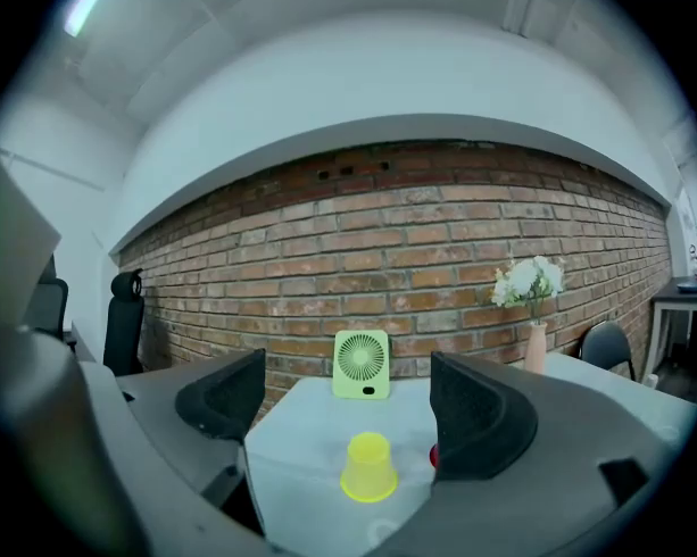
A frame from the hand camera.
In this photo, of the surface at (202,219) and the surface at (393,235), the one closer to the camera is the surface at (393,235).
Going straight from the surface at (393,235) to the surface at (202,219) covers 78.7 cm.
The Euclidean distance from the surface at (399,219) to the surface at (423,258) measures 12.2 cm.
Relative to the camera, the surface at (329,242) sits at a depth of 47.3 cm.
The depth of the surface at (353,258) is 45.7 cm.
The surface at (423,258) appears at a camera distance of 42.2 cm.
